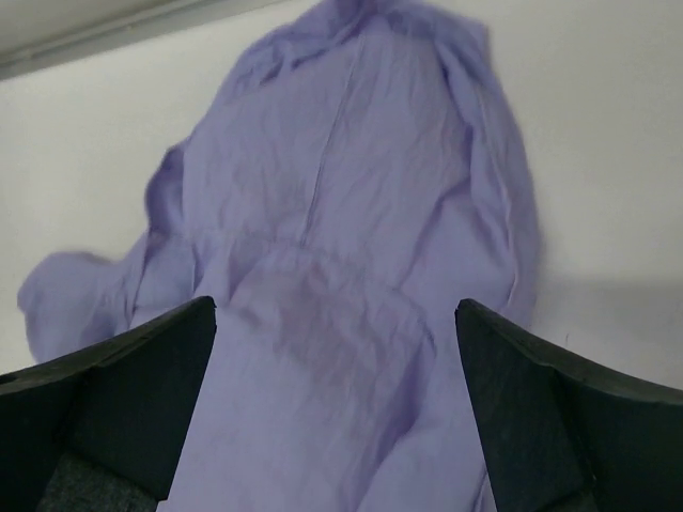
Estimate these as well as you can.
[request] Estimate the extra distance from the camera to point 129,309 compared with point 636,81.
A: 29 centimetres
B: 15 centimetres
C: 114 centimetres
D: 58 centimetres
[reply] B
[request] Estimate the camera's range to point 469,77.
A: 23 centimetres
B: 32 centimetres
[reply] B
[request] Looking at this photo, what's the depth of point 201,341?
A: 48 centimetres
B: 26 centimetres
C: 14 centimetres
D: 7 centimetres
[reply] C
[request] What's the range from the camera to point 359,227?
A: 70 centimetres
B: 139 centimetres
C: 278 centimetres
D: 35 centimetres
[reply] D
[request] need distance point 129,309 to point 262,366
A: 20 centimetres
B: 40 centimetres
[reply] A
